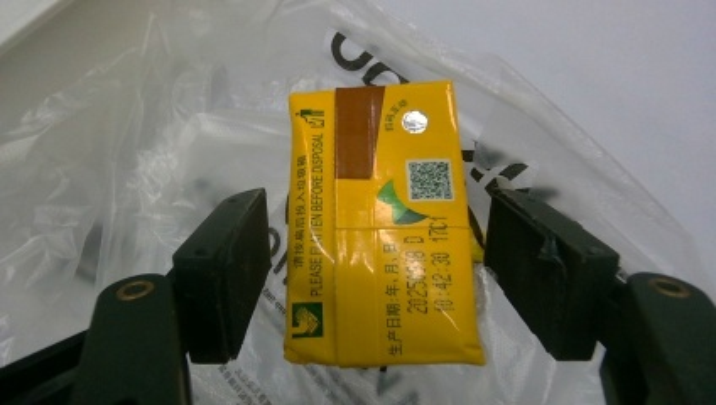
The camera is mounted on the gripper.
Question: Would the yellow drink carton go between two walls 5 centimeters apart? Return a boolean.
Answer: True

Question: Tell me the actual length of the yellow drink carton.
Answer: It's 6.2 centimeters long.

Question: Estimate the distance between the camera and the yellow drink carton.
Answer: About 7.7 centimeters from the camera.

